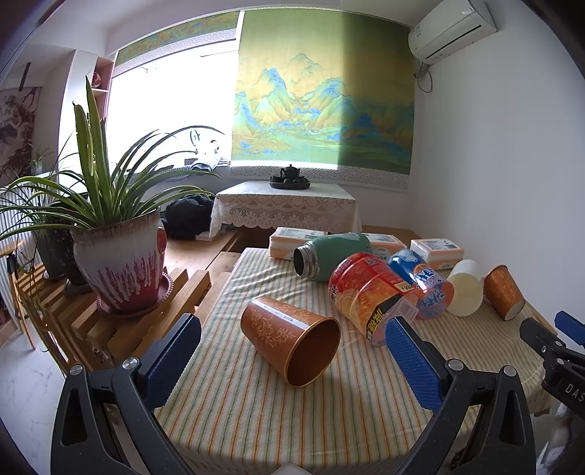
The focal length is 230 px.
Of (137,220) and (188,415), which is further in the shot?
(137,220)

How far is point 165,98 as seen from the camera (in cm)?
155.4

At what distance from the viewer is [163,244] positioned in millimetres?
289

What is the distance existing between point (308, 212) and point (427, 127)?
51.55 inches

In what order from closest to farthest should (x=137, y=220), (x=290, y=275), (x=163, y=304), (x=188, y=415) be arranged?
(x=188, y=415) < (x=137, y=220) < (x=163, y=304) < (x=290, y=275)

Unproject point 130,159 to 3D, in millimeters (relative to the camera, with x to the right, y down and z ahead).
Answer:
(-256, -140, 265)

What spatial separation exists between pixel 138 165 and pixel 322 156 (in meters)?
1.56

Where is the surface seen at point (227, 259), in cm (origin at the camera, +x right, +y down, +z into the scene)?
(-33.1, 5.7, 109.5)

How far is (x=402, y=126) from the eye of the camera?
1469 millimetres

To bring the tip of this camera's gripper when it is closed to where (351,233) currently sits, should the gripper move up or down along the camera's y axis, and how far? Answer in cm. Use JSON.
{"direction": "up", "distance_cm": 6.0}

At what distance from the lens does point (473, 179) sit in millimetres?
935

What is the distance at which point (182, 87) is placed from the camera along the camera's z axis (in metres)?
1.50

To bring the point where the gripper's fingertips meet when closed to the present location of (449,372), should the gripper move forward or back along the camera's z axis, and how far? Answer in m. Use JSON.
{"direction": "back", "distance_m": 0.075}

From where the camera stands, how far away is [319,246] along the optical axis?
1.127 feet

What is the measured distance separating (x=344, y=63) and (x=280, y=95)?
1.956 ft

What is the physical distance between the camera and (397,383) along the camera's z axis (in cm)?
18.5

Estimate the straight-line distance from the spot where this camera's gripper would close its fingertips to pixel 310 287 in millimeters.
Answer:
232

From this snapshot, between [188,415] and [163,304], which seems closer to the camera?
[188,415]

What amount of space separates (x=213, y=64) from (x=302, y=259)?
6.726 feet

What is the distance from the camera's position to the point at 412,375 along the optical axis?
2.86 inches

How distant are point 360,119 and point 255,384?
1.81m

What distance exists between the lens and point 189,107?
158.1 centimetres

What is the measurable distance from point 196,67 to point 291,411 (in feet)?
7.72

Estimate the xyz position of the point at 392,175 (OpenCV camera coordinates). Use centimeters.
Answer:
(80.5, -59.3, 164.0)

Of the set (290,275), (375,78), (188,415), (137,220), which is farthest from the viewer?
(375,78)

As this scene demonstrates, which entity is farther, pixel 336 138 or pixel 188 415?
pixel 336 138

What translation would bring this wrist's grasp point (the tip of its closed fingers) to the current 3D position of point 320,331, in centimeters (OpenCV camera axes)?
(2.7, 5.0, 8.7)
